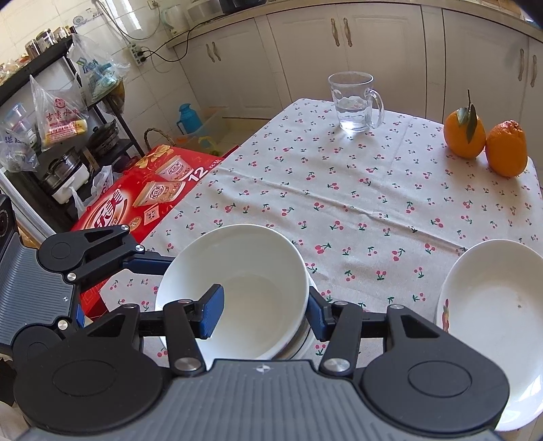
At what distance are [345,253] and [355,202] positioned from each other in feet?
0.257

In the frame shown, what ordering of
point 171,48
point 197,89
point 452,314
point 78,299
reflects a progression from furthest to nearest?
point 197,89
point 171,48
point 452,314
point 78,299

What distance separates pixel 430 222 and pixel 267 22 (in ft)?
4.115

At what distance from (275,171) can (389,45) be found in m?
0.910

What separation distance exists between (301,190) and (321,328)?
0.884 ft

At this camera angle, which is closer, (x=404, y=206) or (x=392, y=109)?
(x=404, y=206)

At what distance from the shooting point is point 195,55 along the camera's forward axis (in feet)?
4.414

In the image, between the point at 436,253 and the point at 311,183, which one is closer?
the point at 436,253

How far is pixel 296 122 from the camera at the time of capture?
0.476 metres

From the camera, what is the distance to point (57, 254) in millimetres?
144

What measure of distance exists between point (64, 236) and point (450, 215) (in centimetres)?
40.6

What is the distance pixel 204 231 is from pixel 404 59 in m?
1.055

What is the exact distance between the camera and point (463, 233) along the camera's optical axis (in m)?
0.232

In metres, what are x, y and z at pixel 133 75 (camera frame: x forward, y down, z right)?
(1.261, -1.034, -0.850)

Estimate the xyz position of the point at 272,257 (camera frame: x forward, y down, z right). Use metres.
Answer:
(0.166, 0.016, 0.006)

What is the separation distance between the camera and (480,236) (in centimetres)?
22.1

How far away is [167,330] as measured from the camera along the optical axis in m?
0.073

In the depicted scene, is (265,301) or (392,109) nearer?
(265,301)

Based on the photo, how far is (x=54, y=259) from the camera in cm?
14.1

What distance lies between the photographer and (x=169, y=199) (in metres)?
0.472

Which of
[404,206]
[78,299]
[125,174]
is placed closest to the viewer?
[78,299]

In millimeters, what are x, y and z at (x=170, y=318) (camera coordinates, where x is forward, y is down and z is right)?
(82, 30, -33)

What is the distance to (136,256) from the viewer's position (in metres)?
0.181
